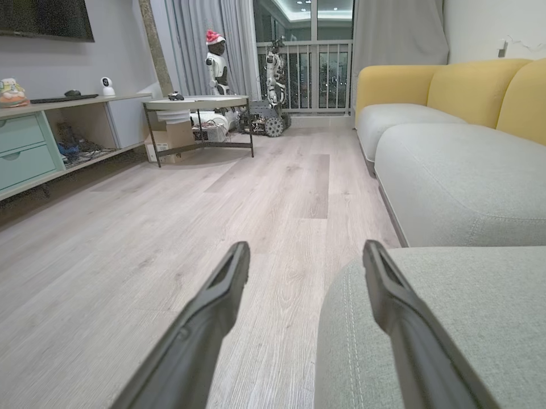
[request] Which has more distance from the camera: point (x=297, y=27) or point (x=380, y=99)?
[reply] Point (x=297, y=27).
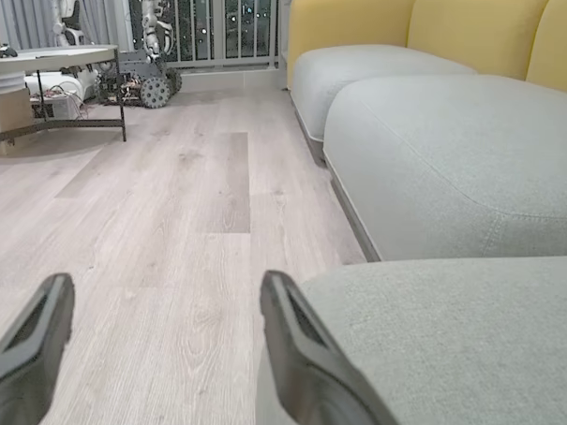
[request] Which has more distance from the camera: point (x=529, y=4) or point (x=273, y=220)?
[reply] Point (x=529, y=4).
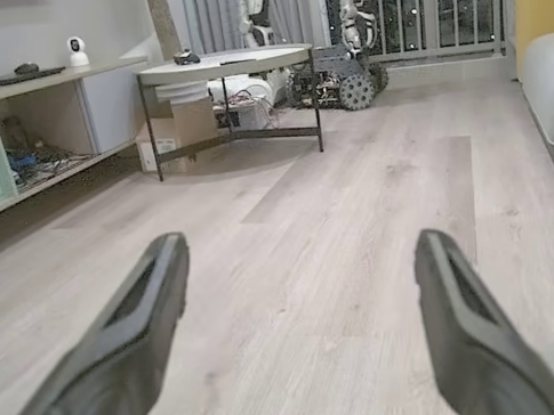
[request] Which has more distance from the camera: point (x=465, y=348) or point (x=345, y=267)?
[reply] Point (x=345, y=267).
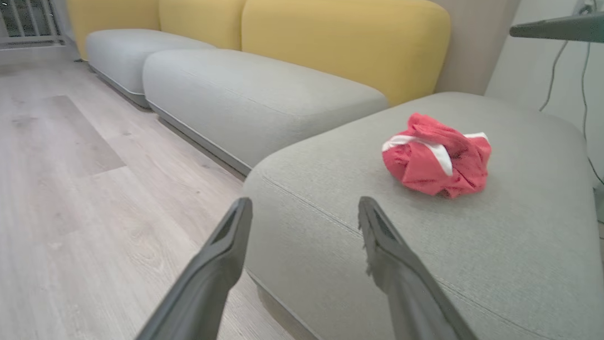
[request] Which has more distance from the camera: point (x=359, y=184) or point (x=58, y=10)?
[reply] Point (x=58, y=10).
